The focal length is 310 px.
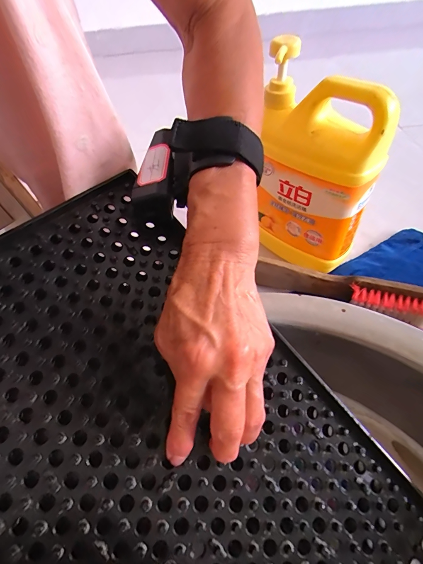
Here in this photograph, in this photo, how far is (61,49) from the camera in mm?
174

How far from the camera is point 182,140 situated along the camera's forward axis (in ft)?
0.670

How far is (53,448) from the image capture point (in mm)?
190

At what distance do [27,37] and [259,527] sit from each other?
30.9 centimetres

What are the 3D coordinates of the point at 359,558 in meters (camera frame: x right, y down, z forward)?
(0.096, 0.179, 0.200)

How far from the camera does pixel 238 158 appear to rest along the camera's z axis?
0.199 meters

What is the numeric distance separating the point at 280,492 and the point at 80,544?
0.124 metres

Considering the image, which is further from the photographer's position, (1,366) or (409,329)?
(409,329)

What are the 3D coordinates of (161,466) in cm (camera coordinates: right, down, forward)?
(-3.2, 11.8, 19.8)

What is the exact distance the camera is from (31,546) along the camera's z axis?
17.1 centimetres

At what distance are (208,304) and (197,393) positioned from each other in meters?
0.051

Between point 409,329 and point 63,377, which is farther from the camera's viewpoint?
point 409,329

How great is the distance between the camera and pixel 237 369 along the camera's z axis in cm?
16.7

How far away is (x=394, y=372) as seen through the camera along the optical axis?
0.246 meters

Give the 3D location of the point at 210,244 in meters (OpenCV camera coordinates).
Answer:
(-0.001, -0.024, 0.196)

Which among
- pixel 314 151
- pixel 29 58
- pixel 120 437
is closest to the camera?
pixel 29 58

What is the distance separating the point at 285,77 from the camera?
0.320m

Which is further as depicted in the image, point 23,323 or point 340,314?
point 340,314

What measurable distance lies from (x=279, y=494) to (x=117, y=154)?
276 mm

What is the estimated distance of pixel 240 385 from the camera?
6.70 inches

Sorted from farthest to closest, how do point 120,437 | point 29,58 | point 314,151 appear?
point 314,151
point 120,437
point 29,58

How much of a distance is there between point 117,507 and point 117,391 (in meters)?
0.066

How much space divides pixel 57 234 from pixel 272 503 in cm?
24.4
